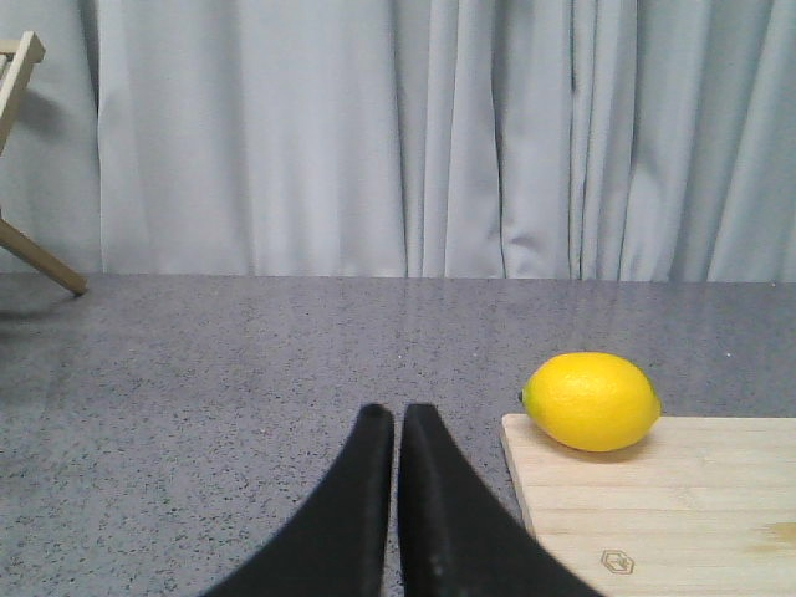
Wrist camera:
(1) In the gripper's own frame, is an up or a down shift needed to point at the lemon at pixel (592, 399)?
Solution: Down.
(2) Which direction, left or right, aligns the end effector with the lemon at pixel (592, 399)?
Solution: Right.
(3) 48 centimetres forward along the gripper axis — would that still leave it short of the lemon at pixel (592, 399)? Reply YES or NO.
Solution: NO.
